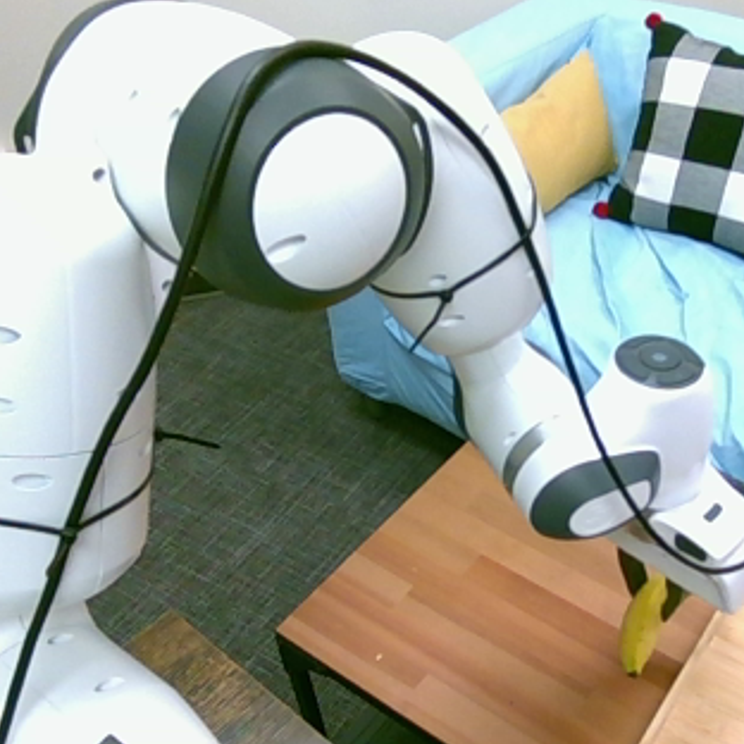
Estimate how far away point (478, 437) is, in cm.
79.2
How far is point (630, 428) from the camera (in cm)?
72.8
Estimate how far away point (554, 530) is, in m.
0.745
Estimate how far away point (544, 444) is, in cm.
74.4
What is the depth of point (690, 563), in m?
0.869
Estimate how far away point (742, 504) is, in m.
0.829
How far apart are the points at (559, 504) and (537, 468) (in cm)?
3.5
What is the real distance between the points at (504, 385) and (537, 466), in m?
0.078
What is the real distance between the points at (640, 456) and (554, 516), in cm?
8.0
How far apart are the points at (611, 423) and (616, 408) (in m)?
0.012
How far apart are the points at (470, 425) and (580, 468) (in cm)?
11.5
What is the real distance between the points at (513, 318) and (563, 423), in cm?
21.6
